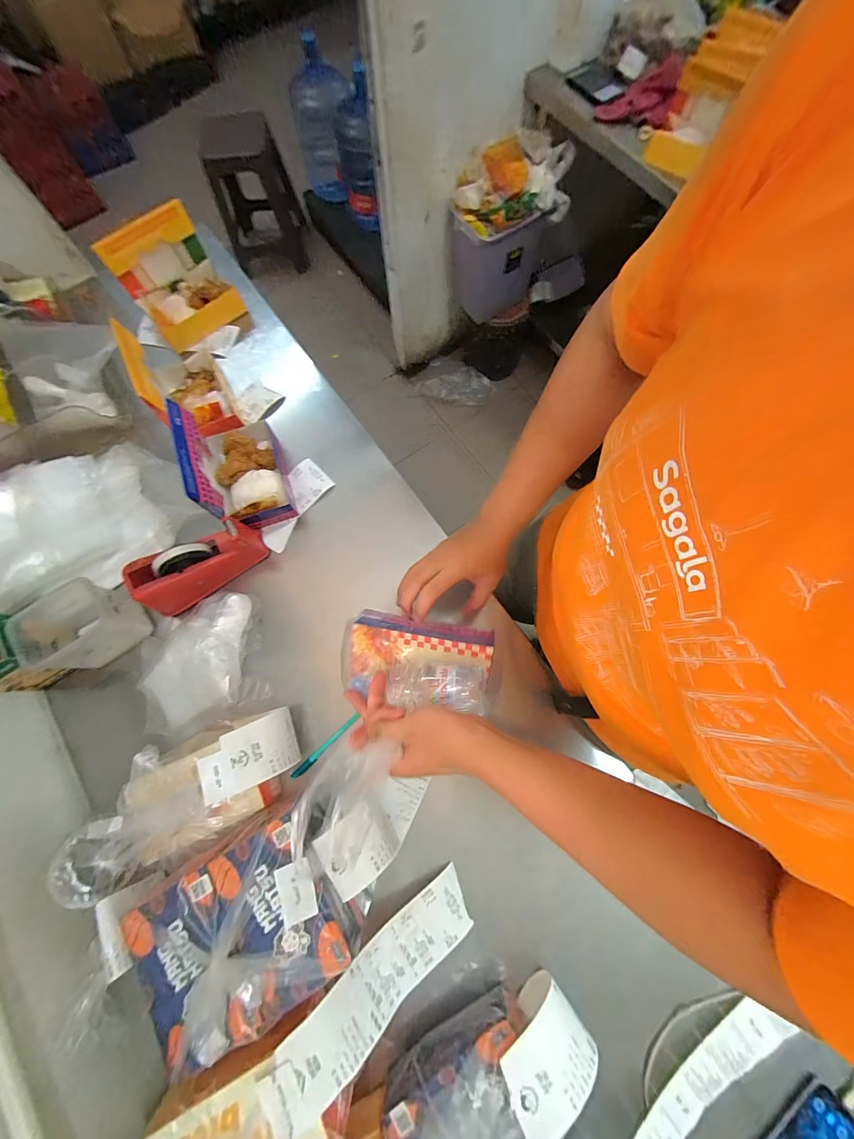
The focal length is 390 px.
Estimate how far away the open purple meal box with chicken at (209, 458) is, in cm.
64.8
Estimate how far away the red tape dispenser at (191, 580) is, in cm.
62.7
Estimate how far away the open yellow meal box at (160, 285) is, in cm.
74.7
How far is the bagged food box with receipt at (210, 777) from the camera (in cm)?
53.9
